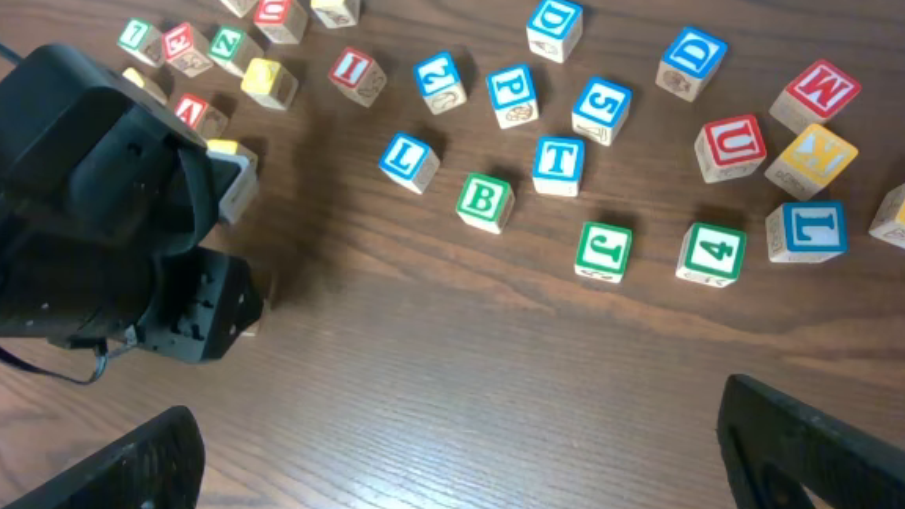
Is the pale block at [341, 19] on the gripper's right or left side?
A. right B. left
B.
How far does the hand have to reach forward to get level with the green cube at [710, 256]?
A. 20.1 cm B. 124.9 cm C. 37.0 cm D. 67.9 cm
A.
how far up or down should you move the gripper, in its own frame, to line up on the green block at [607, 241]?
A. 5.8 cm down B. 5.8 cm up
A.
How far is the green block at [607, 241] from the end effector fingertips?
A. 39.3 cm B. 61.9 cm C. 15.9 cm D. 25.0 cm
D.
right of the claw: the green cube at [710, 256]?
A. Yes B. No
A.
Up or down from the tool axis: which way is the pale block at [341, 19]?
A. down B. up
B.
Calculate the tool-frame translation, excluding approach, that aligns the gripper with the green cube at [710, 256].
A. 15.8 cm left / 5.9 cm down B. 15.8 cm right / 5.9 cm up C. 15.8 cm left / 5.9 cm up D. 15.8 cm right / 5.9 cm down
D.
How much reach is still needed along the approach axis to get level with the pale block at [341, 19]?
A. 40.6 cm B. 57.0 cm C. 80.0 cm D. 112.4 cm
A.
